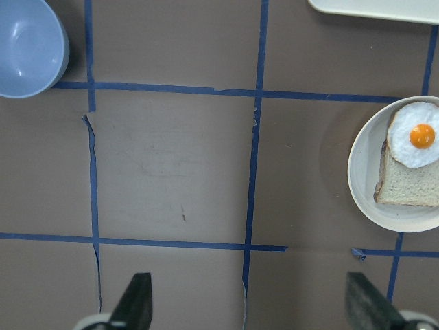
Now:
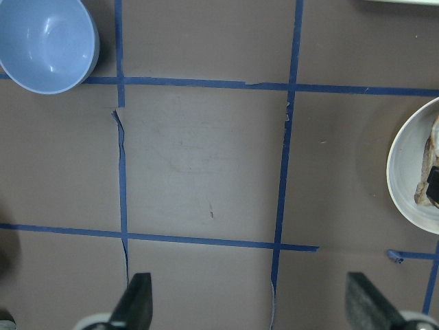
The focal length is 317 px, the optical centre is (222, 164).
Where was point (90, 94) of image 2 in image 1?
[59, 99]
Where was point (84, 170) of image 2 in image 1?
[53, 176]
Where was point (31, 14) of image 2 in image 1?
out of view
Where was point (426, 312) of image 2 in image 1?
hidden
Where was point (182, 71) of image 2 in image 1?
[153, 77]
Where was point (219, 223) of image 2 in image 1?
[190, 225]
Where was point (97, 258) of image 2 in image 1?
[67, 265]
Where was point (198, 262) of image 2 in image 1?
[170, 265]
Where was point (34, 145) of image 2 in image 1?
[1, 150]
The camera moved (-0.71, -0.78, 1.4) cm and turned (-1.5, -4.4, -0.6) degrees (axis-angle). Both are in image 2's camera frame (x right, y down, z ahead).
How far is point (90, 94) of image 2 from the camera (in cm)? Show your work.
In image 1: (59, 99)
Lens distortion: small
Without the rotation = (59, 99) rotated by (1.5, 4.4, 0.6) degrees = (89, 91)
Shift in y = 91 − 94 = -3 px, too small to triangulate
Estimated depth ≈ 46.4 cm
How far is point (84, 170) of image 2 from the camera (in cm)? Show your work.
In image 1: (53, 176)
Lens distortion: small
Without the rotation = (53, 176) rotated by (1.5, 4.4, 0.6) degrees = (83, 166)
Shift in y = 166 − 170 = -4 px, too small to triangulate
Estimated depth ≈ 49.2 cm
